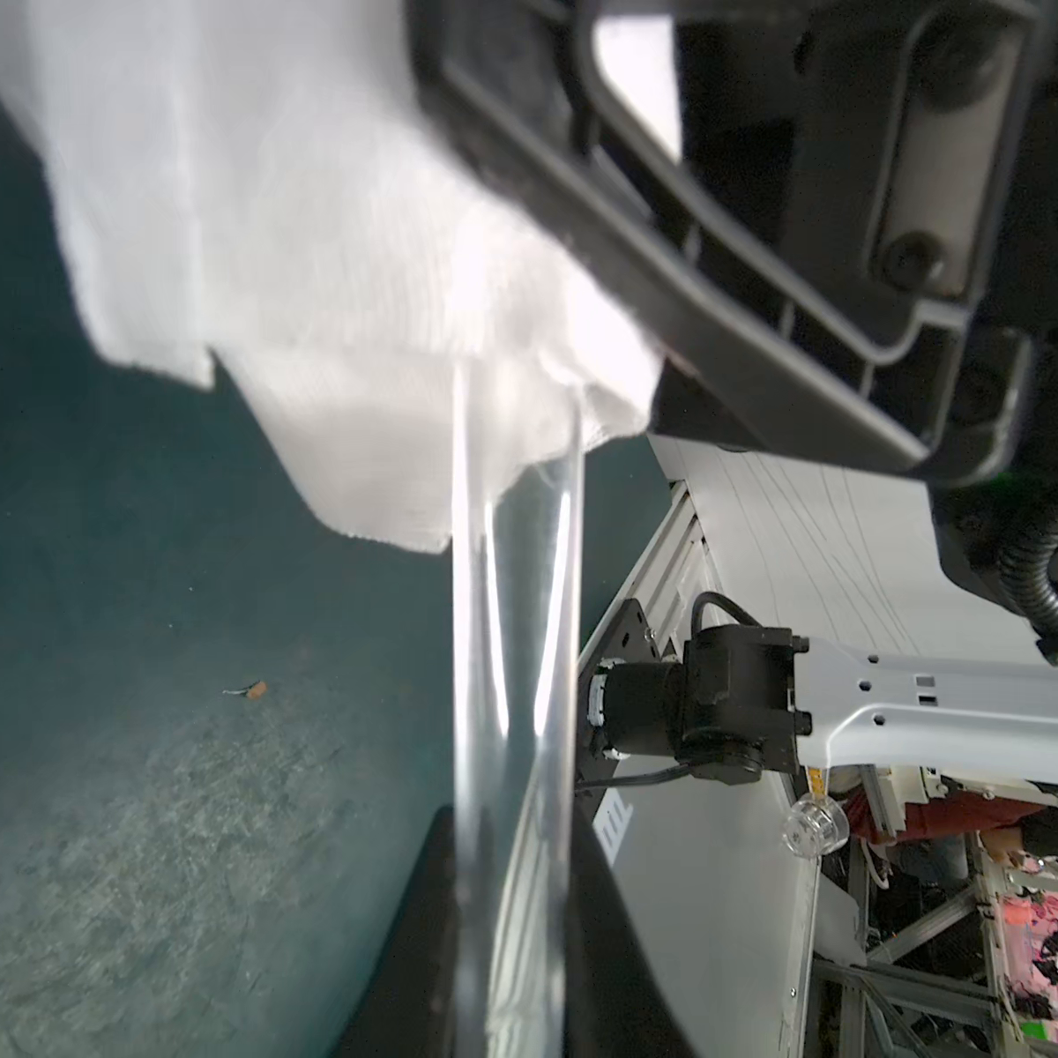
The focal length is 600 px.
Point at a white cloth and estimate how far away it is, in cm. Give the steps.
Position in the image: (307, 275)
Endpoints: (100, 354), (425, 119)
Size in pixels = sqrt((425 - 100)**2 + (354 - 119)**2) = 401 px
Physical size ~ 3.5 cm
Distance = focal length * physical size / size in pixels = 600 * 3.5 / 401 = 5.2 cm
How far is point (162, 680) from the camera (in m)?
0.228
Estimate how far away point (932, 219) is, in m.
0.074
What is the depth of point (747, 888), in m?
0.627
